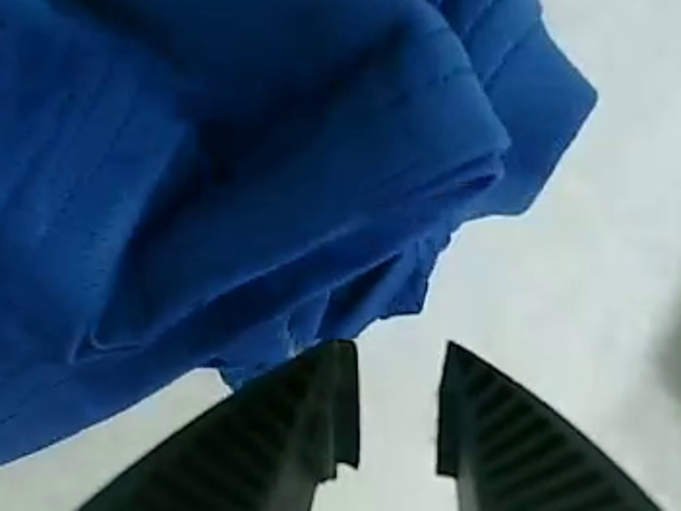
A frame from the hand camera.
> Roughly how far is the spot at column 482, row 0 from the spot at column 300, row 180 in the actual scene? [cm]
4.3 centimeters
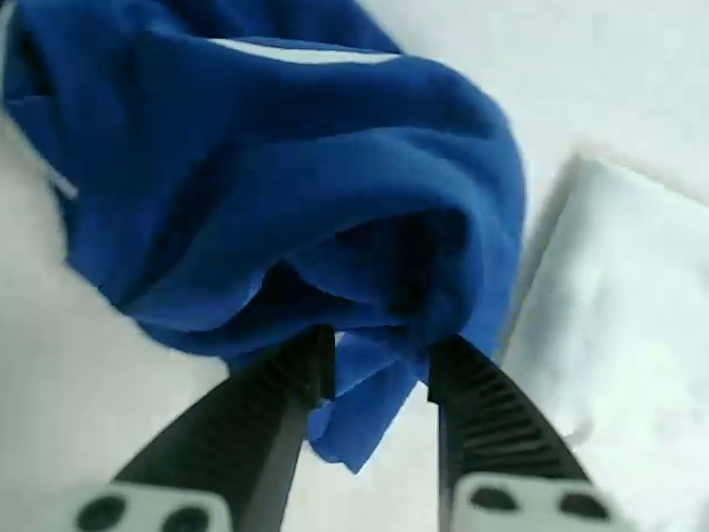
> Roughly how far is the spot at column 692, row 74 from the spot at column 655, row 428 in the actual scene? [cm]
14.4 centimeters
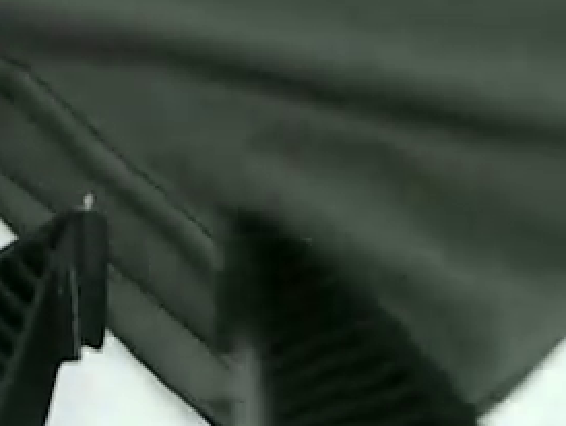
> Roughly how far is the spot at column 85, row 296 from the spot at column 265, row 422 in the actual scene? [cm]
4.0 centimeters
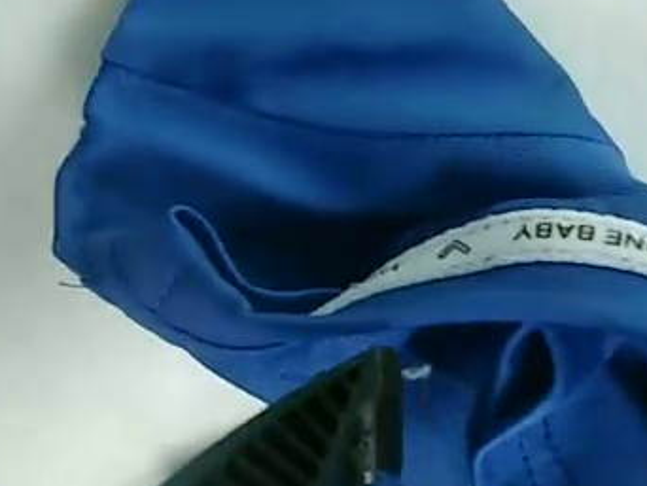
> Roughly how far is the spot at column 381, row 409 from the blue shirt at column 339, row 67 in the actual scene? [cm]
6.9 centimeters
